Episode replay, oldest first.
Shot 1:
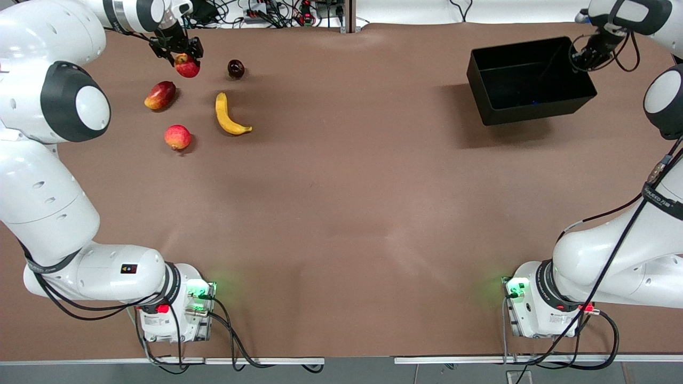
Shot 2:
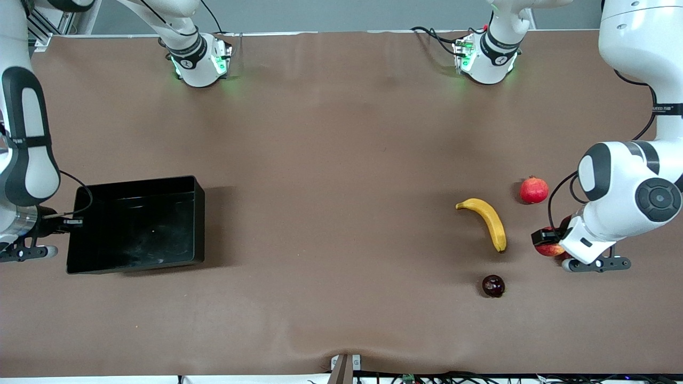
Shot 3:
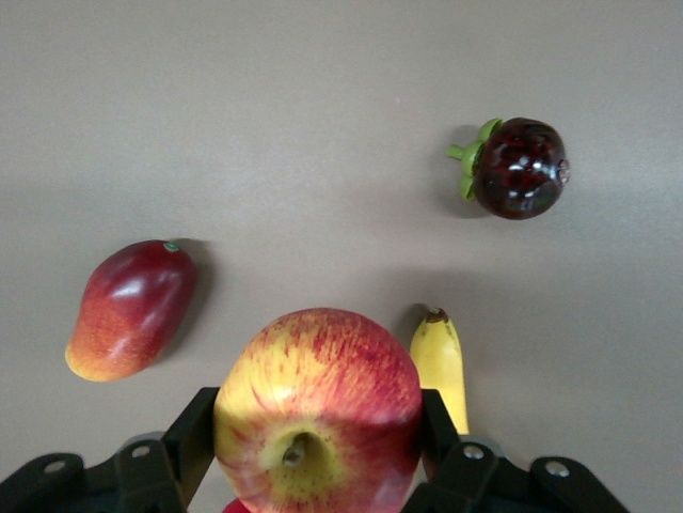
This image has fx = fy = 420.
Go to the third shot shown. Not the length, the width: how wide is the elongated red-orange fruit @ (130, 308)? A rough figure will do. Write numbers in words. six centimetres
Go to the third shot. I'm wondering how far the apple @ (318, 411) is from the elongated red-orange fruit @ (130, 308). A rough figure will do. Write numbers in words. twenty centimetres
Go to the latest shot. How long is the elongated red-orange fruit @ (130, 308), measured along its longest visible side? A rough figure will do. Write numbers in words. eleven centimetres
